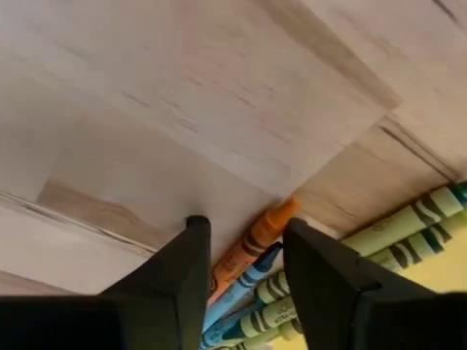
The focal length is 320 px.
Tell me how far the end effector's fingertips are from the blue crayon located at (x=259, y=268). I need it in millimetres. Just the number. 14
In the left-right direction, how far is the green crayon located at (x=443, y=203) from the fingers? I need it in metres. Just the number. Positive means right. +0.059
